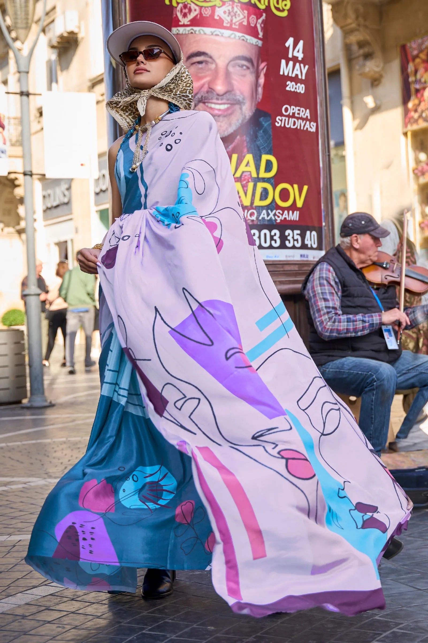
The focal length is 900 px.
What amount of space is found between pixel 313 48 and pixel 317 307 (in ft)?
9.38

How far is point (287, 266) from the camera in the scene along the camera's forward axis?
6863mm

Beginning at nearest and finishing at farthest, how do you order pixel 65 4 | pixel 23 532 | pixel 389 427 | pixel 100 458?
pixel 100 458, pixel 23 532, pixel 389 427, pixel 65 4

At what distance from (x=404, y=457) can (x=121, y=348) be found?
90.9 inches

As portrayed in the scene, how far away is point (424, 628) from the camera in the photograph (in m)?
2.84

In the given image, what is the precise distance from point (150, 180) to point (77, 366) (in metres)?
12.8

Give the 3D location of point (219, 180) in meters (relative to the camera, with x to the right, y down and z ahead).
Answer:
(0.02, -0.51, 3.23)

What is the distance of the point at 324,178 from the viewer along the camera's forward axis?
23.5ft

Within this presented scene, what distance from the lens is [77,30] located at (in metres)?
23.0

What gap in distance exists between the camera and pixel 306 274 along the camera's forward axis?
22.6ft

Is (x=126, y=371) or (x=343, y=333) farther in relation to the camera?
(x=343, y=333)

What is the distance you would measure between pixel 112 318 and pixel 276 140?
3954 mm

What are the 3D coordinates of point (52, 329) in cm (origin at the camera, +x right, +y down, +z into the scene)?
(-276, 14, 1536)

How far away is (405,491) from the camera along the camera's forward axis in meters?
4.62

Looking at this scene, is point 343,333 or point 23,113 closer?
point 343,333

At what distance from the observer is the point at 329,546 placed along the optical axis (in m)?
2.53

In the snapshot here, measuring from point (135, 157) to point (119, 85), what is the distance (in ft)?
12.5

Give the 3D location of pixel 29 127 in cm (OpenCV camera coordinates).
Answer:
(-203, -213, 988)

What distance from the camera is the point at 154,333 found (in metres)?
2.87

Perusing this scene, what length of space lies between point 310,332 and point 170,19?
8.69 ft

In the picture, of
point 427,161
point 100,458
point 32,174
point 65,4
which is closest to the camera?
point 100,458

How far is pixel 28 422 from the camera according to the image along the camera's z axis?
346 inches

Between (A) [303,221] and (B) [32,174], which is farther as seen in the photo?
(B) [32,174]
